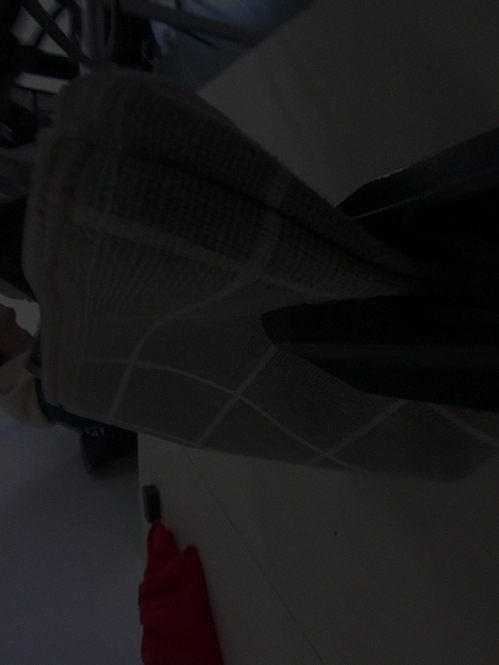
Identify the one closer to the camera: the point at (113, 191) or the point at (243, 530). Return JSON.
{"answer": "point at (113, 191)"}

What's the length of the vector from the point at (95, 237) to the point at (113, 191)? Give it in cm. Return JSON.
{"answer_cm": 0.7}

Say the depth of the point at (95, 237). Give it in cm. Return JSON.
{"answer_cm": 5.8}

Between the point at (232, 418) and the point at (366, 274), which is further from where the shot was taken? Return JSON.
{"answer": "point at (232, 418)"}

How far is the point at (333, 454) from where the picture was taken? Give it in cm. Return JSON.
{"answer_cm": 13.0}

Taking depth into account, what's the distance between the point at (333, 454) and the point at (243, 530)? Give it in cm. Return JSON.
{"answer_cm": 30.1}

